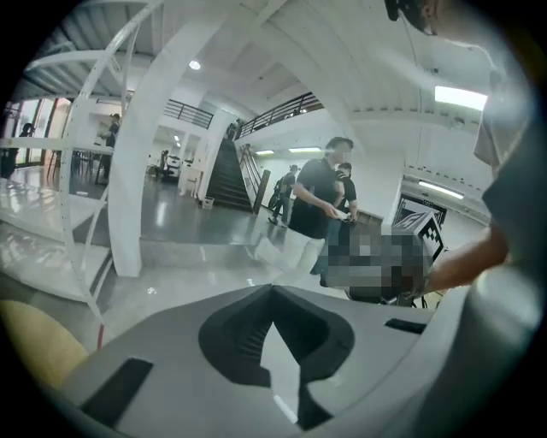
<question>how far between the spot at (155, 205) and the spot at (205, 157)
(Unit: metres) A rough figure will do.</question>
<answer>2.18m</answer>
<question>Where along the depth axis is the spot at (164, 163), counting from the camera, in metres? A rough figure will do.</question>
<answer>It's roughly 4.14m from the lens.</answer>
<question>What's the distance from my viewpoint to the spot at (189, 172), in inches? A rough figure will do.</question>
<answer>Roughly 119in from the viewpoint.</answer>
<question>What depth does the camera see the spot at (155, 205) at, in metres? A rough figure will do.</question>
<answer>About 1.68m.</answer>
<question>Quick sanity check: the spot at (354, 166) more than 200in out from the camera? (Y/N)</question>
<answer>N</answer>
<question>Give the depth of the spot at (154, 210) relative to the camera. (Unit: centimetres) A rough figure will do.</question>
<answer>Looks like 154cm.</answer>
